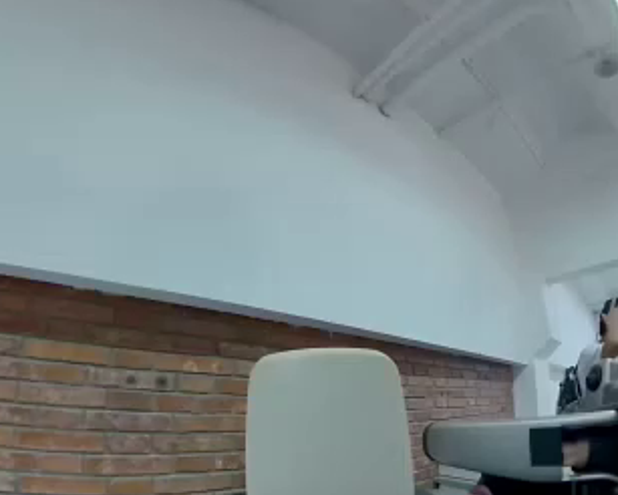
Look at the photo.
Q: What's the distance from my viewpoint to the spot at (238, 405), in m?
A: around 0.834 metres
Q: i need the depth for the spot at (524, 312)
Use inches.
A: around 84.9 inches
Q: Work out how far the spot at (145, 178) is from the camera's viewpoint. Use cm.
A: around 84.4 centimetres
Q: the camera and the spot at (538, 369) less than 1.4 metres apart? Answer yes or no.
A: no
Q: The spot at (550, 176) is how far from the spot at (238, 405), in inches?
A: around 124.2 inches
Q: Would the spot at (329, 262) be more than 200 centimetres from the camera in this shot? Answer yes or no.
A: no
